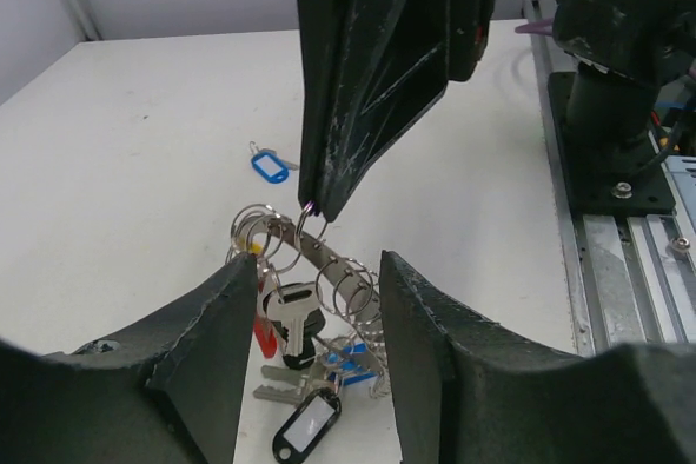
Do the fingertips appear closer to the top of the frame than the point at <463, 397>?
Yes.
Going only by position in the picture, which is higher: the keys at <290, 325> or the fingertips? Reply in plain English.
In the picture, the fingertips appear higher than the keys at <290, 325>.
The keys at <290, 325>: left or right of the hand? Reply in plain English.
From the hand's current position, the keys at <290, 325> is to the left.
